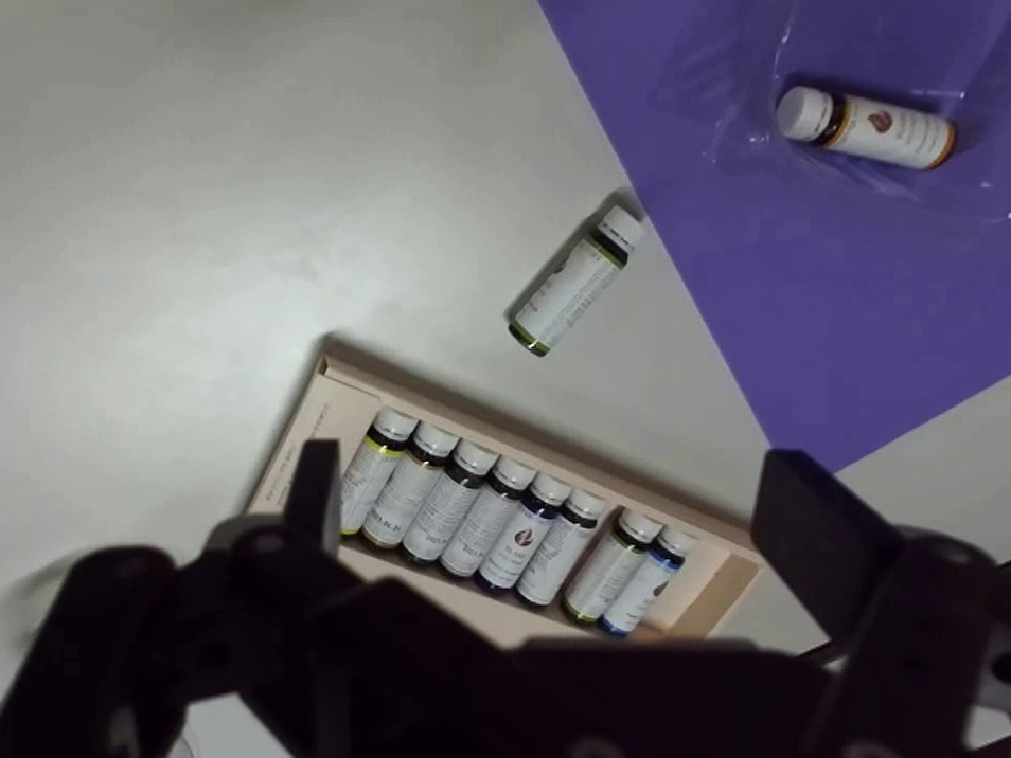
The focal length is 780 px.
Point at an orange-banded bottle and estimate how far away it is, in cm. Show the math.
Pixel: (890, 132)
Endpoints: (777, 107), (952, 148)
Size in pixels = √((952 − 777)² + (148 − 107)²) = 180 px
True size ≈ 8.3 cm
Distance = focal length × true size / size in pixels = 780 × 8.3 / 180 = 36.0 cm
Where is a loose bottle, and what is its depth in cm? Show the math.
Pixel: (572, 287)
Endpoints: (521, 344), (634, 218)
Size in pixels = √((634 − 521)² + (344 − 218)²) = 169 px
True size ≈ 7.9 cm
Distance = focal length × true size / size in pixels = 780 × 7.9 / 169 = 36.5 cm
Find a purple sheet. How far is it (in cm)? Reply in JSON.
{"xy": [827, 339], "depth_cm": 42.2}
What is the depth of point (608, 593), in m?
0.460
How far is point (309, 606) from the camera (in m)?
0.096
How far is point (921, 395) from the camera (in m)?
0.444
